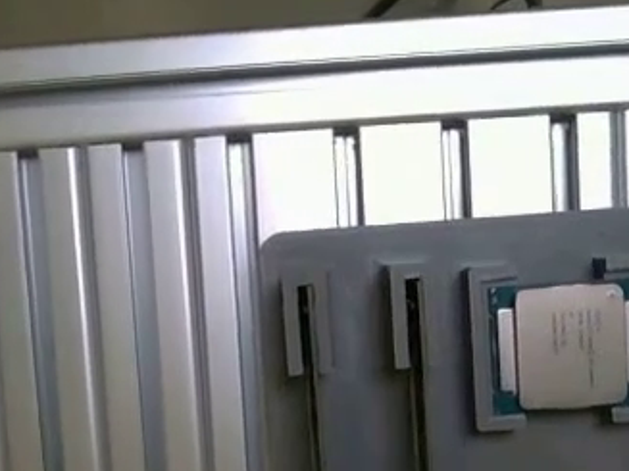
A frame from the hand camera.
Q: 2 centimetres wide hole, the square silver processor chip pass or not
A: no
